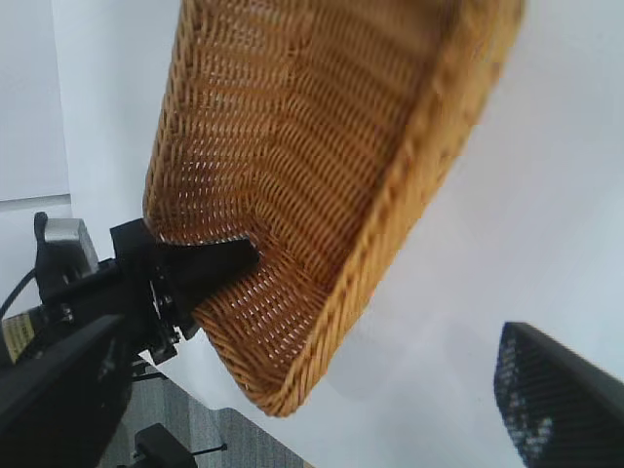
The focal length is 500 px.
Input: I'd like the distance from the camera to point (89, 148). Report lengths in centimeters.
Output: Around 63 centimeters.
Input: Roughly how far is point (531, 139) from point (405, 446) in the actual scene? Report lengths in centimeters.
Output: Around 21 centimeters.
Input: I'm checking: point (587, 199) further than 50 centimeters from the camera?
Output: No.
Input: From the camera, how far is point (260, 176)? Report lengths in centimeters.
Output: Around 38 centimeters.
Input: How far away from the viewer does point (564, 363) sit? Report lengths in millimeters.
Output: Around 97 millimeters.
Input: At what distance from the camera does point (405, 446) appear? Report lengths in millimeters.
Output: Around 325 millimeters.
